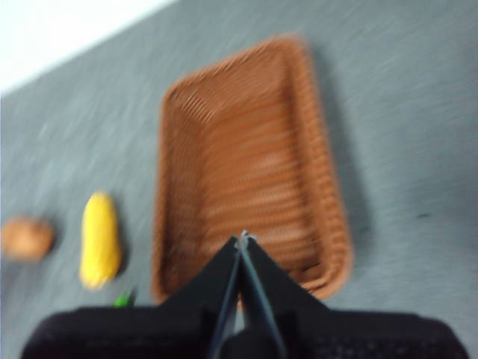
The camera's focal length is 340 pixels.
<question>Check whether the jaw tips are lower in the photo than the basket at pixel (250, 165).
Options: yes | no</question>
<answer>yes</answer>
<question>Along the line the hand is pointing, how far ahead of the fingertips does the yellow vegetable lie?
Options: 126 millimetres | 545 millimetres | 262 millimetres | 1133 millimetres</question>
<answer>262 millimetres</answer>
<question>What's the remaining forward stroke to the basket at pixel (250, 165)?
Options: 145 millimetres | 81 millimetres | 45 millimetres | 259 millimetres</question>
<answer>259 millimetres</answer>
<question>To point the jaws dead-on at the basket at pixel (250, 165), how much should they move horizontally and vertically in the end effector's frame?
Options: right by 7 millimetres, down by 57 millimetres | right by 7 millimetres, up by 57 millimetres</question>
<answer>right by 7 millimetres, down by 57 millimetres</answer>
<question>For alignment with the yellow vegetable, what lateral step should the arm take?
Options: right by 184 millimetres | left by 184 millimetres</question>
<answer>left by 184 millimetres</answer>
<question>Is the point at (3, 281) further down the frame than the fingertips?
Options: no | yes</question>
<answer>yes</answer>
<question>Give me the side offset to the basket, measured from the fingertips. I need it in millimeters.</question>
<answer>Right by 7 millimetres</answer>
